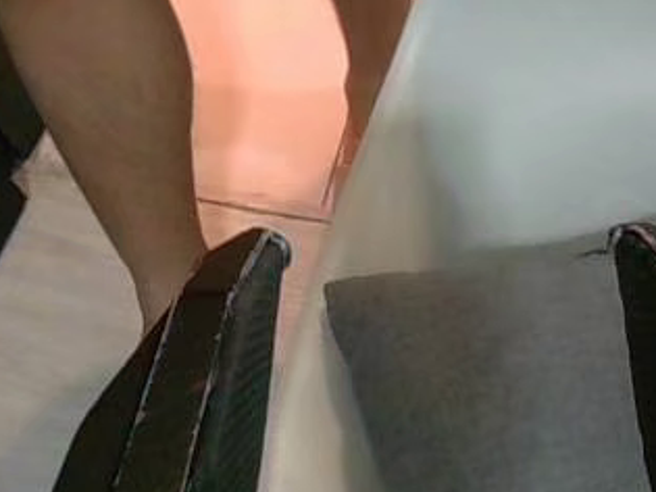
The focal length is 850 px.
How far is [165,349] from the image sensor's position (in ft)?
0.27

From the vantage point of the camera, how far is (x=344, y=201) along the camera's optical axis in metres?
0.43

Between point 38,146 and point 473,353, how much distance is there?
0.74 meters

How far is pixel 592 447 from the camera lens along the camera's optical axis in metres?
0.27

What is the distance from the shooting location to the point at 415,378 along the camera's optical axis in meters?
0.32

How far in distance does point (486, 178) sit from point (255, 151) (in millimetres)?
532

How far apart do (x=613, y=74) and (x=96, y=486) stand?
389mm

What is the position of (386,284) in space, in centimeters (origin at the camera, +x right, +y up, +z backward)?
(2.5, -1.6, -36.1)

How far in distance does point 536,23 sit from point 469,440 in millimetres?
216

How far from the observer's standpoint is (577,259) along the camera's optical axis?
12.84 inches

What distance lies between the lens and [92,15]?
537mm

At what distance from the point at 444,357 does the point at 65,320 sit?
0.62m

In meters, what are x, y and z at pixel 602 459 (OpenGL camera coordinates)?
(0.087, -0.067, -0.271)

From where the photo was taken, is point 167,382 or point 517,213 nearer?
point 167,382

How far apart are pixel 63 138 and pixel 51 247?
1.012 feet

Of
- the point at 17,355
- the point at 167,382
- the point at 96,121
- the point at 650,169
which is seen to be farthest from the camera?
the point at 17,355

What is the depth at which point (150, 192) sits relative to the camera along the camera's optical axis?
0.65 m

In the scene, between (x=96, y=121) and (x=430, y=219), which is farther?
(x=96, y=121)

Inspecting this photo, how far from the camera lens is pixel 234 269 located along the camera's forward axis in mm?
95

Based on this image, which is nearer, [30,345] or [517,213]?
[517,213]

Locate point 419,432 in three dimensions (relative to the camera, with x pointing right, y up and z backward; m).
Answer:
(0.034, -0.067, -0.314)

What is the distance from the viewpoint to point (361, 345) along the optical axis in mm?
352

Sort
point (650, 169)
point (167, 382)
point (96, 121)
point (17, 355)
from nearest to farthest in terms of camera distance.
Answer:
point (167, 382) < point (650, 169) < point (96, 121) < point (17, 355)
